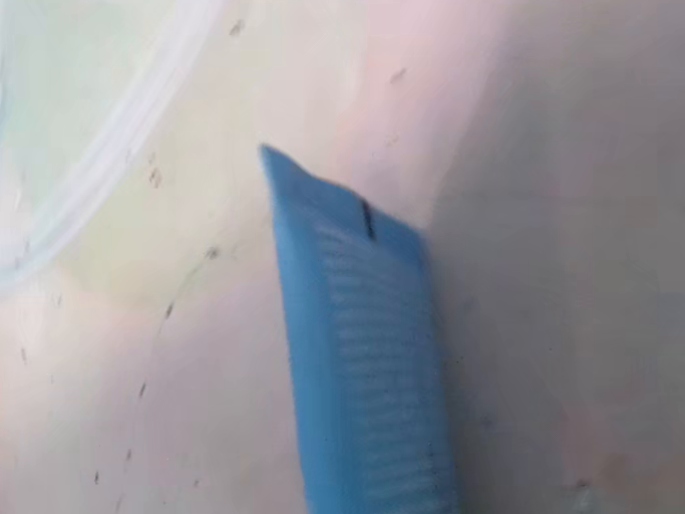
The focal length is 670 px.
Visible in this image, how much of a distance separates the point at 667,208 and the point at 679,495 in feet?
0.13

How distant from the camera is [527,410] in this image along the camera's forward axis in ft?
0.34

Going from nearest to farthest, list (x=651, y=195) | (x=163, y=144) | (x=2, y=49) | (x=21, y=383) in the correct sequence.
(x=651, y=195), (x=163, y=144), (x=21, y=383), (x=2, y=49)

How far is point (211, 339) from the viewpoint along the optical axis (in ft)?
0.55

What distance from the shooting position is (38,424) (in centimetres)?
23.0

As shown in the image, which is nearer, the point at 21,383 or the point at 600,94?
the point at 600,94

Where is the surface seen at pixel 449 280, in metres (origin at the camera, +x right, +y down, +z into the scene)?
(0.019, 0.004, 0.119)

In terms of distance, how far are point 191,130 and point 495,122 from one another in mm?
92

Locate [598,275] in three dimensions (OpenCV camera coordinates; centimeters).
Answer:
(3.9, 0.2, 9.9)

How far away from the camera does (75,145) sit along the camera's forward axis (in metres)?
0.23

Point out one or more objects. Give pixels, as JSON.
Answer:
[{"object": "toothpaste tube", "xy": [384, 444]}]

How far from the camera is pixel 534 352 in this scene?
104 millimetres

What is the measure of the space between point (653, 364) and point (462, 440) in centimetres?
3.5

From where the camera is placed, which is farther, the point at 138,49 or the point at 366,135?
the point at 138,49

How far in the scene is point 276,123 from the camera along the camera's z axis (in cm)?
16.2

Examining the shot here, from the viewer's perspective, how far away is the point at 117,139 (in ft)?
0.70

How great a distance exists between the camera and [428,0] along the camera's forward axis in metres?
0.13

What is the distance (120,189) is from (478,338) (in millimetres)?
128
